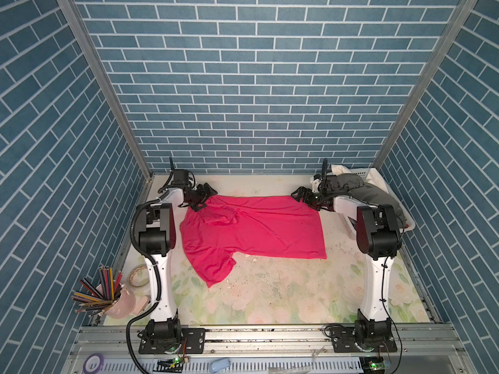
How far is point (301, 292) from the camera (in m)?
0.86
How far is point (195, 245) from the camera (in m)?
0.96
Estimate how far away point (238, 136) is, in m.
1.09
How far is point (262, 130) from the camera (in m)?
1.08
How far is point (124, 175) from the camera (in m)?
1.05
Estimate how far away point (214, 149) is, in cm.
116.3
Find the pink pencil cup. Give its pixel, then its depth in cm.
(123, 307), 79.2 cm
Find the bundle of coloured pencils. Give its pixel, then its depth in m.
(109, 289), 0.761 m
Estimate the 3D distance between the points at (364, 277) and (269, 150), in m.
0.70
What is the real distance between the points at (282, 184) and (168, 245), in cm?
72.5
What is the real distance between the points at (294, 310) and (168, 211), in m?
0.55
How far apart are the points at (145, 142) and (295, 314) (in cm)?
98.3
